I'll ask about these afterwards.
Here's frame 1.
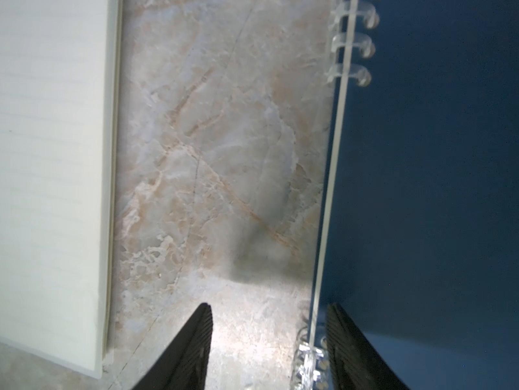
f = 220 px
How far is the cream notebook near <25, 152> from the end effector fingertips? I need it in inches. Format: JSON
{"result_in": 6.0}
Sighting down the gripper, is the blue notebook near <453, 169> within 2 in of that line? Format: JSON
{"result": false}
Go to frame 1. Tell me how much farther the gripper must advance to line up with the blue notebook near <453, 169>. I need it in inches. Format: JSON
{"result_in": 0.7}
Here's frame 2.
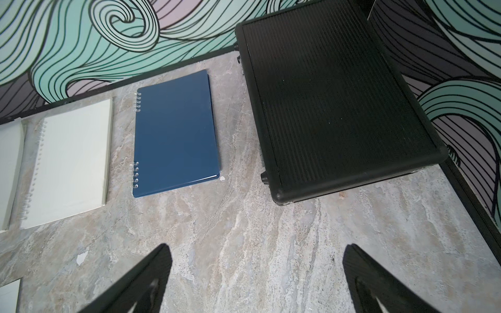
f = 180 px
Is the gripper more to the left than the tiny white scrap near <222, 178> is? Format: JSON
{"result": false}
